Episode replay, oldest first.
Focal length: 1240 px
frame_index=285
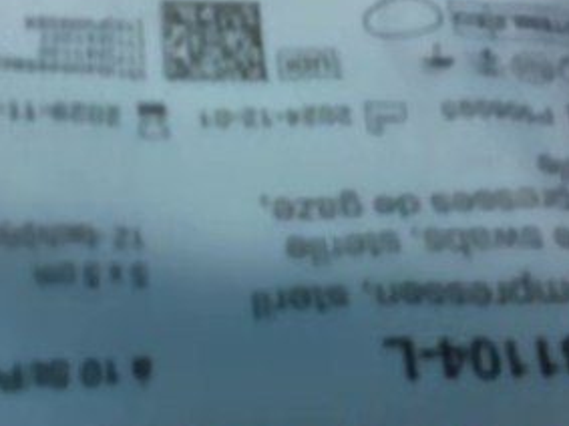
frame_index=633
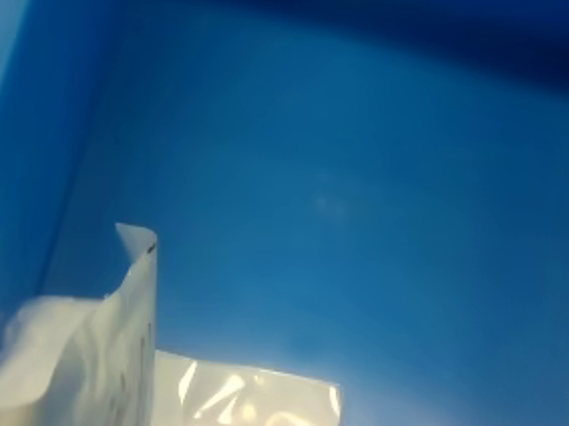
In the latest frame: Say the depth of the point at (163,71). 34.1 centimetres
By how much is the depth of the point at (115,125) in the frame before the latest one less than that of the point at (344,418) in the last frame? 21.2 centimetres
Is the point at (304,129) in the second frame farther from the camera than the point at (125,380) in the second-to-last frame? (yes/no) yes
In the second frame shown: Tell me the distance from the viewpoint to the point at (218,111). 33.8 centimetres
